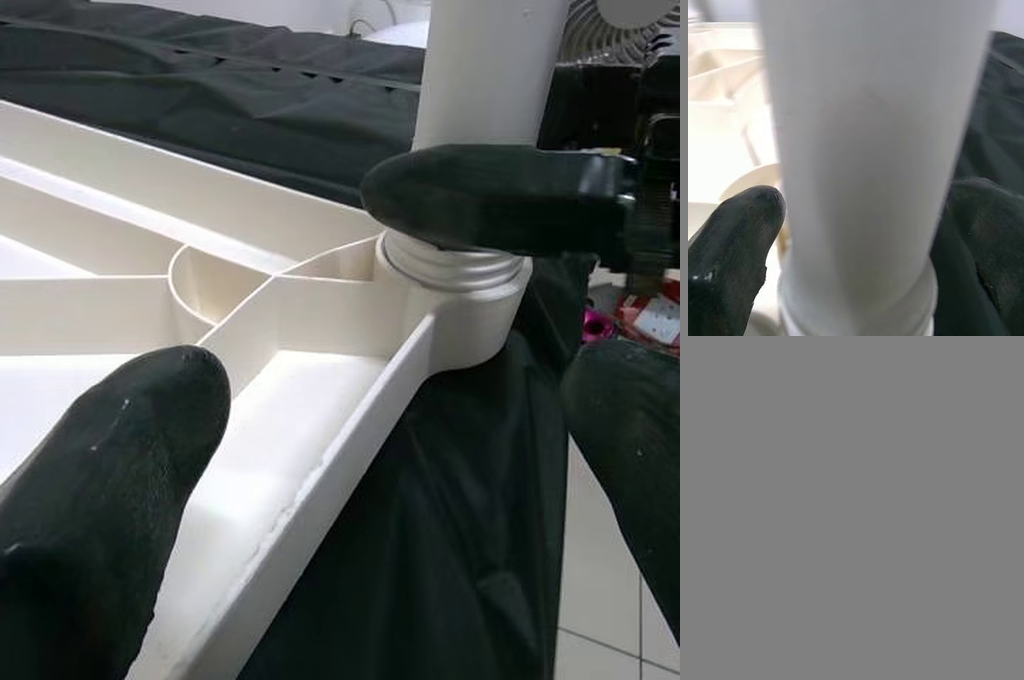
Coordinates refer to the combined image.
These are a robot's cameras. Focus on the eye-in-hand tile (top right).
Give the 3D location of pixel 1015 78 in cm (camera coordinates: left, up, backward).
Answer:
(-23.3, 13.1, -42.2)

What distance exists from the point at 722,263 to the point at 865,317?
42 millimetres

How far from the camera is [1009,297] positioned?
0.072 meters

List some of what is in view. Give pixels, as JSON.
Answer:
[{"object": "leg", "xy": [863, 154]}]

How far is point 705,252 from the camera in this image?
59mm

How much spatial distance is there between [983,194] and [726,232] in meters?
0.069

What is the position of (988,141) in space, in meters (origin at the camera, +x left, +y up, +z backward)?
(-0.126, 0.026, -0.276)

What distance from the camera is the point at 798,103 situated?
56 millimetres

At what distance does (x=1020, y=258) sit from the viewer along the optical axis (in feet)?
0.222

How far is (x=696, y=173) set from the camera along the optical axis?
0.225m

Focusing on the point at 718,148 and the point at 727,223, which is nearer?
the point at 727,223

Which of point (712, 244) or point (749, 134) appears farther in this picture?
point (749, 134)

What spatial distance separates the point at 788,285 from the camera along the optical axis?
0.090m

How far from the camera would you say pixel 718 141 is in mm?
255

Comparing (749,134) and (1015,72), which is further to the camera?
(1015,72)

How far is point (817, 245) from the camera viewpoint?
2.96 inches
